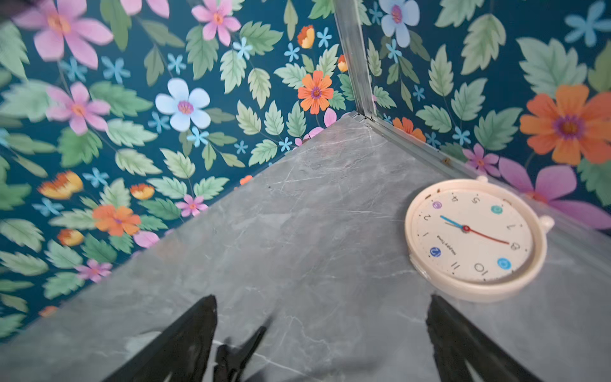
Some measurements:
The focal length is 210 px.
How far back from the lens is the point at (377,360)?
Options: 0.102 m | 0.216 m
0.216 m
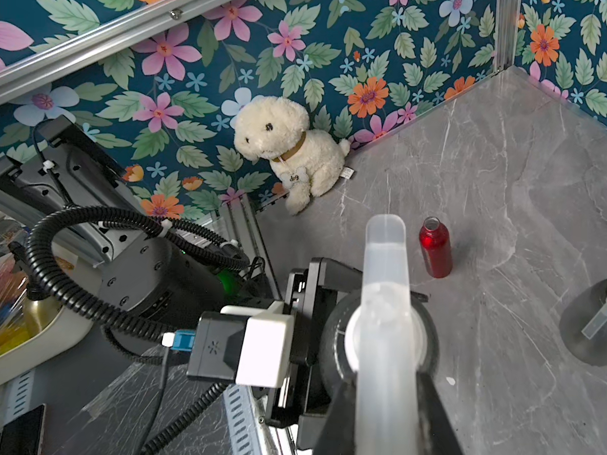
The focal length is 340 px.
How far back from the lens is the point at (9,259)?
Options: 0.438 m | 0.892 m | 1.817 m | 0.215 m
0.892 m
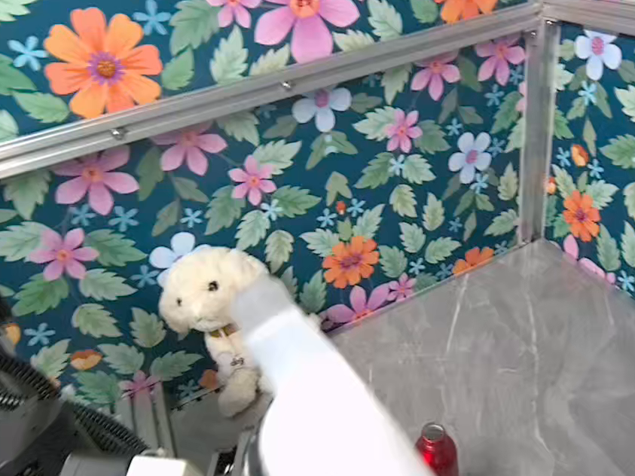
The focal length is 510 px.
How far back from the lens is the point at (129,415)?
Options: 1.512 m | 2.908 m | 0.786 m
0.786 m
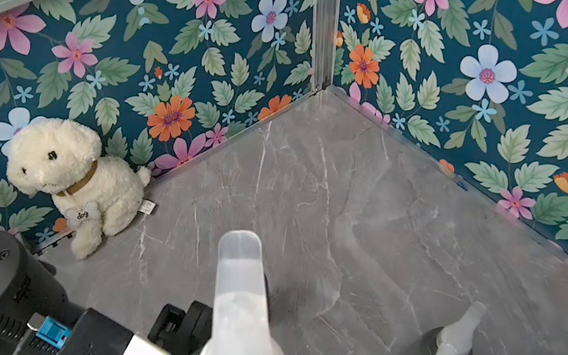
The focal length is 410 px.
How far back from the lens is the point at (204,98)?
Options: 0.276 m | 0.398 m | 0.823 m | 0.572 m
0.823 m
